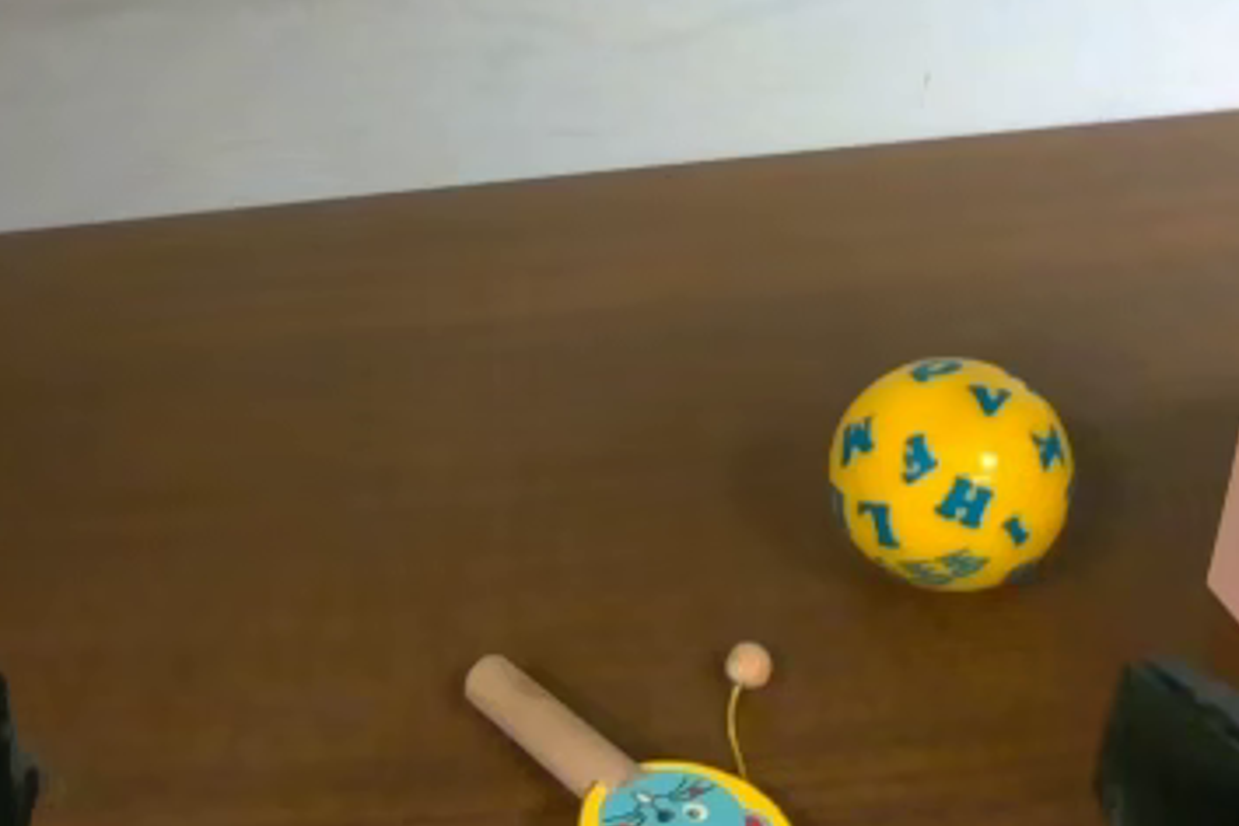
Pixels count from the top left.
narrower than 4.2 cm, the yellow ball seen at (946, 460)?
No
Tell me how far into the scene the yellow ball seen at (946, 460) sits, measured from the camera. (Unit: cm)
31 cm
